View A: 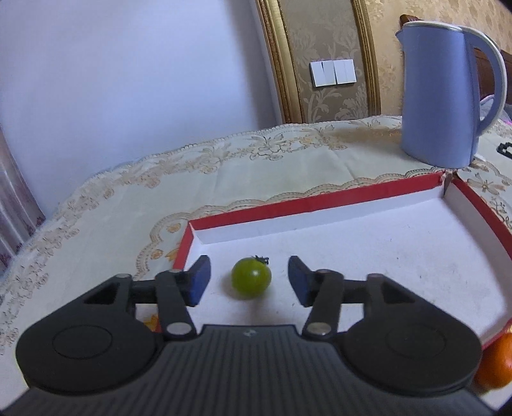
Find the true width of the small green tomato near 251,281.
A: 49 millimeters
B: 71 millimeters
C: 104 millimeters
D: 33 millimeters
D
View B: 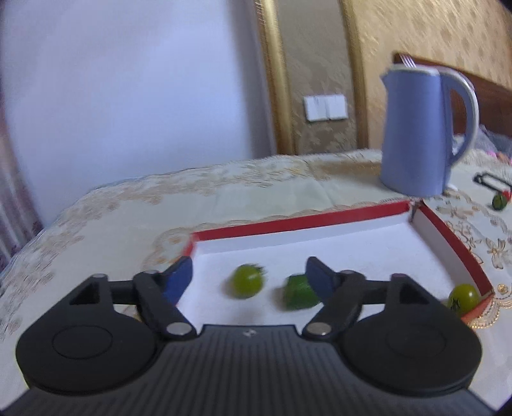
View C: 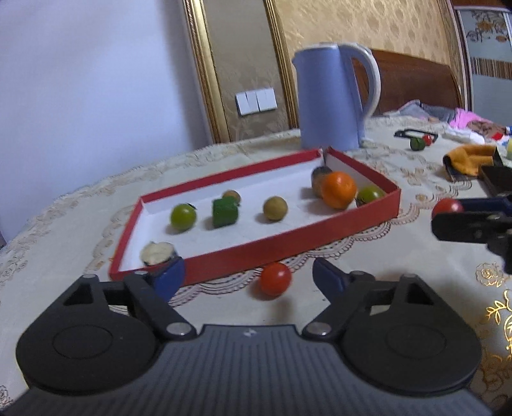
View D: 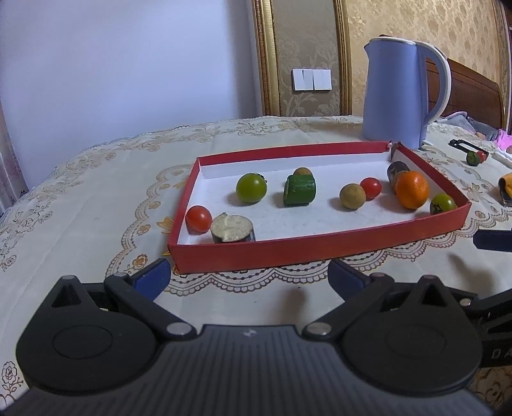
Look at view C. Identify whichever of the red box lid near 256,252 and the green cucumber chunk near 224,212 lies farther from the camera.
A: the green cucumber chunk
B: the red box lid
A
